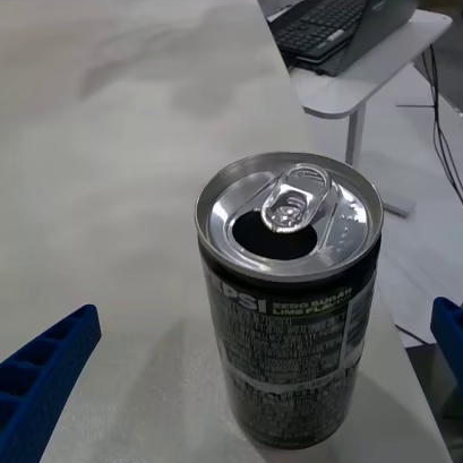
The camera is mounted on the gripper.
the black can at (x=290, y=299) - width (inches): 2
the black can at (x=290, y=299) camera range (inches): 4
